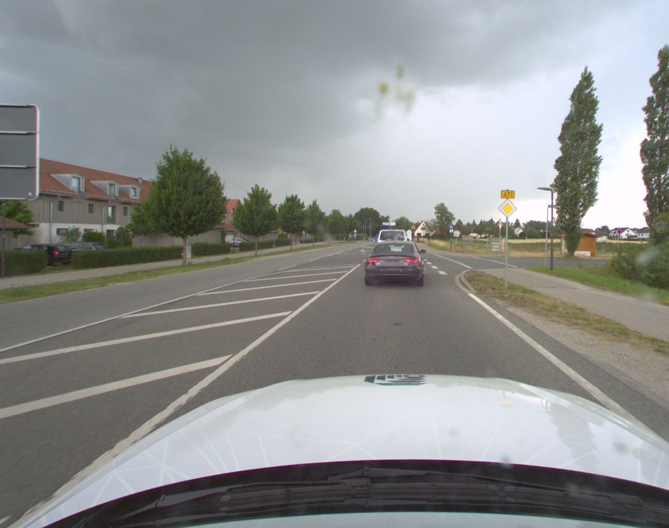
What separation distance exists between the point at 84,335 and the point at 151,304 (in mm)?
2673

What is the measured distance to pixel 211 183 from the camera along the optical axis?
2538cm

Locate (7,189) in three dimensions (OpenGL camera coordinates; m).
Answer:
(-9.72, 2.29, -12.76)

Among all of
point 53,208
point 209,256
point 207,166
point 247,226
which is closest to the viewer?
point 207,166

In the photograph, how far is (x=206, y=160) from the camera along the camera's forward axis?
25362 mm

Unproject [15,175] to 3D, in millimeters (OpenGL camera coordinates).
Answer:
(-9449, 2723, -12665)

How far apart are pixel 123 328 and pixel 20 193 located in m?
8.60

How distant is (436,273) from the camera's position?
1507 centimetres

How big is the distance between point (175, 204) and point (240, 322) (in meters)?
18.7

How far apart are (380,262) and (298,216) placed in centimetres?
3769

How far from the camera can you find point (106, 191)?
50350 millimetres

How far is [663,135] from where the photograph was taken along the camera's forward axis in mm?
25717

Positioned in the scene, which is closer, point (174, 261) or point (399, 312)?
point (399, 312)

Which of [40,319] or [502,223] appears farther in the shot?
[502,223]

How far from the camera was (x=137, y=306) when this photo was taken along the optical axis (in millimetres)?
9320

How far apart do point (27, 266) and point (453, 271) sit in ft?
72.8

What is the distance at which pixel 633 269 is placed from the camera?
1371 centimetres

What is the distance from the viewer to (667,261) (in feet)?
43.7

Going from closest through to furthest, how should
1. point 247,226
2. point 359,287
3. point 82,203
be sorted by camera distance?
point 359,287 → point 247,226 → point 82,203

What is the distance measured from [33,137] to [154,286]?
5.72 meters

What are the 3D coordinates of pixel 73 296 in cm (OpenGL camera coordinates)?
(-689, -80, -1136)

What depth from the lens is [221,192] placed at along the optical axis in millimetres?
25402

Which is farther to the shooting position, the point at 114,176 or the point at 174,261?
the point at 114,176
